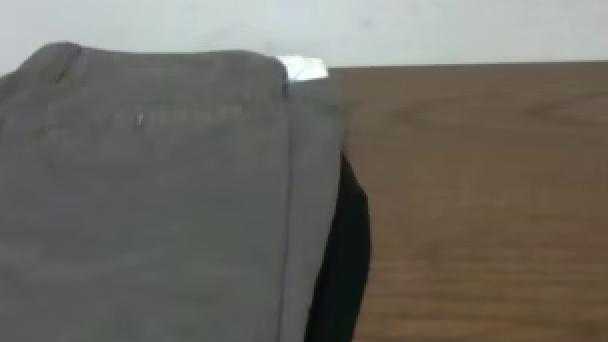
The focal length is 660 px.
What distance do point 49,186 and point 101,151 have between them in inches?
1.41

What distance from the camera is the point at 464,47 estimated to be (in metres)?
0.599

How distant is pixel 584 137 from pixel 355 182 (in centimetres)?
18.7

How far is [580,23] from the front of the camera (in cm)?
57.8

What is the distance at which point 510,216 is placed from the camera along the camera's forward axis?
0.401 m

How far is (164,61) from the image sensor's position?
1.750ft

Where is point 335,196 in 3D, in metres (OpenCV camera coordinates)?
(0.019, 0.014, 0.384)

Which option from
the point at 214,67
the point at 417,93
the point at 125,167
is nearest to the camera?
the point at 125,167

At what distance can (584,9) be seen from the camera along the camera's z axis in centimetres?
57.1

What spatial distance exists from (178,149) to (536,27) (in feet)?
1.165

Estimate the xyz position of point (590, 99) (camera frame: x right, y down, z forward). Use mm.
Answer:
(245, -62, 526)

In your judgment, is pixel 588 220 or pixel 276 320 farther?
pixel 588 220

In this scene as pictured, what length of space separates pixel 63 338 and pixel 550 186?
0.298 metres

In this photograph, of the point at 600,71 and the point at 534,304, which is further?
the point at 600,71

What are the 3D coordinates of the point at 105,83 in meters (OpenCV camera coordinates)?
(-0.137, -0.063, 0.501)

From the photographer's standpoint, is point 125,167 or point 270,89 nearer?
point 125,167

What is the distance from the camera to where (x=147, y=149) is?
1.384 feet

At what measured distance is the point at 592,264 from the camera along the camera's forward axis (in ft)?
1.162

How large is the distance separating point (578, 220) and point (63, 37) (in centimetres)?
46.7

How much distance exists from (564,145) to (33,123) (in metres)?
0.366

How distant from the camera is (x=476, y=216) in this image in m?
0.405

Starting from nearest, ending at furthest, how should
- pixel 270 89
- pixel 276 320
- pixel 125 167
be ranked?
pixel 276 320 → pixel 125 167 → pixel 270 89

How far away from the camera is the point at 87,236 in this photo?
368 mm
